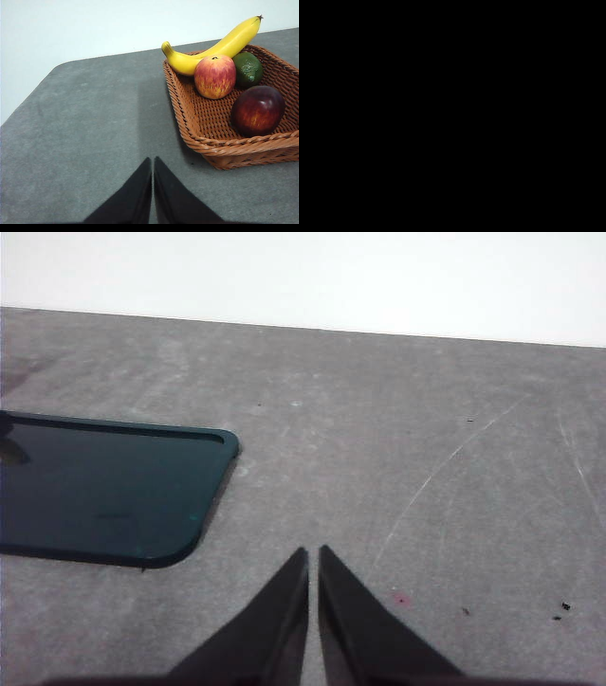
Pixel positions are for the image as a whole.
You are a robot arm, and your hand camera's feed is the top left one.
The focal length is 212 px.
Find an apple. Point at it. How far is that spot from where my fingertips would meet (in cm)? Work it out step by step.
Where the fingertips would meet: at (154, 163), depth ≈ 12.3 cm
Apple: at (215, 77), depth ≈ 34.2 cm
Forward = object depth − fingertip depth = 34.2 − 12.3 = 21.9 cm
Right of the fingertips ≈ 9.9 cm
Down from the fingertips ≈ -8.6 cm
Distance = √(forward² + right² + down²) = √(21.9² + 9.9² + (-8.6)²) = 25.5 cm
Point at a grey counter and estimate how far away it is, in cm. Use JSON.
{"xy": [93, 130], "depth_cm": 36.2}
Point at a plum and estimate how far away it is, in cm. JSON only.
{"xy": [257, 110], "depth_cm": 25.7}
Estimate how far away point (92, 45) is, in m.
0.686
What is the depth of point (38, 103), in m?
0.476
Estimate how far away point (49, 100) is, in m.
0.482
